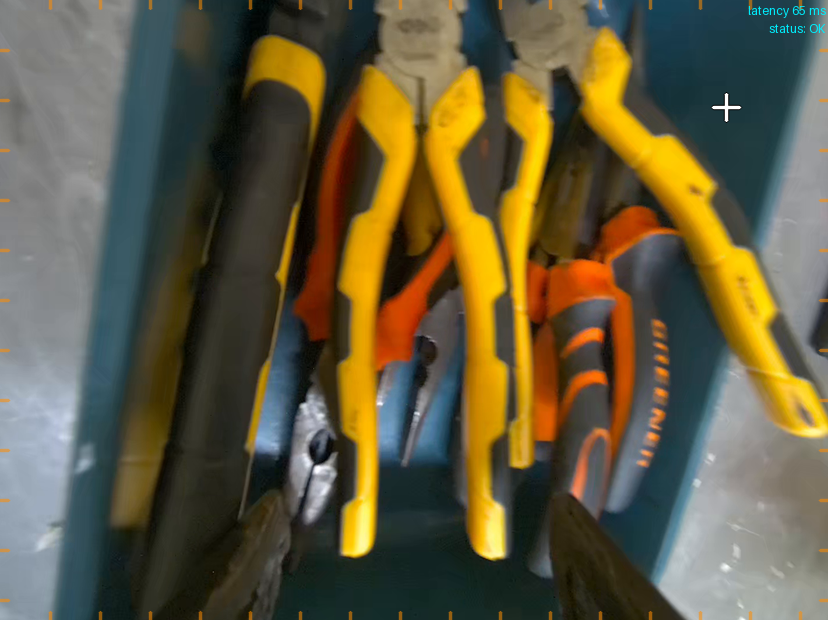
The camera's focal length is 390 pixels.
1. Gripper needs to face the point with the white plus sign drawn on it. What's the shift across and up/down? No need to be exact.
10 centimeters to the right; 8 centimeters up
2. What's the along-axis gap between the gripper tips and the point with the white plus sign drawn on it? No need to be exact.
8 centimeters
